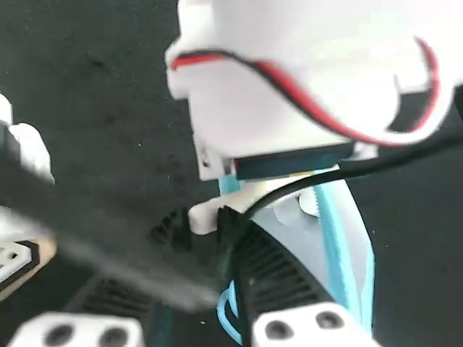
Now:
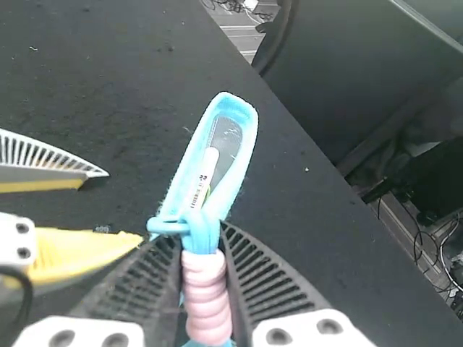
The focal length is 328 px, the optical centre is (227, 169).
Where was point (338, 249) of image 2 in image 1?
[452, 242]
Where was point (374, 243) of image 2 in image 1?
out of view
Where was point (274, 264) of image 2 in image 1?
on the gripper
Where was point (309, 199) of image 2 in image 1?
[434, 176]
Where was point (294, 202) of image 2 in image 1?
[416, 174]
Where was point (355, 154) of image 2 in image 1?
out of view
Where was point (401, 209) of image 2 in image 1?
out of view
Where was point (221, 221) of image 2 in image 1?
moved
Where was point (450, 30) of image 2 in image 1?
out of view
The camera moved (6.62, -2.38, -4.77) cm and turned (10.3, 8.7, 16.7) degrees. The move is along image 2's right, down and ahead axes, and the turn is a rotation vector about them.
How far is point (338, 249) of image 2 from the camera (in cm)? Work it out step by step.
In image 1: (452, 242)
Lens distortion: small
Corrected for the turn = (452, 242) rotated by (-10.3, -8.7, -16.7) degrees = (411, 238)
Shift in x = 411 − 338 = 73 px
Pixels from centre = 411 − 227 = 184 px
Depth = (focal length × move right − pixels from centre × move ahead) ÷ shift = (328 × 6.62 − 184 × (-4.77)) ÷ 73 = (2171.36 − (-877.68)) ÷ 73 = 3049.04 ÷ 73 = 41.8 cm
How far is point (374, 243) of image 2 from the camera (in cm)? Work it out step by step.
In image 1: out of view, so can't triangulate
Depth by eye ≈ 44.3 cm
